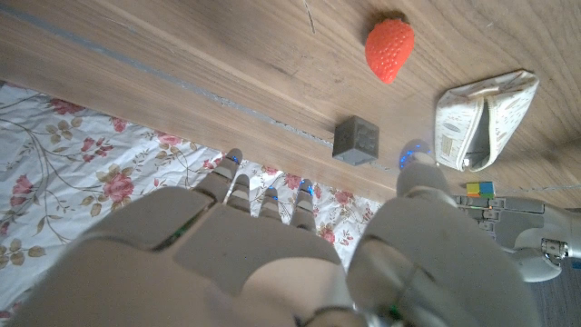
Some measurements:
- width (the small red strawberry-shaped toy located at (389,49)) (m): 0.038
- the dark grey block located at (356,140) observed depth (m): 0.311
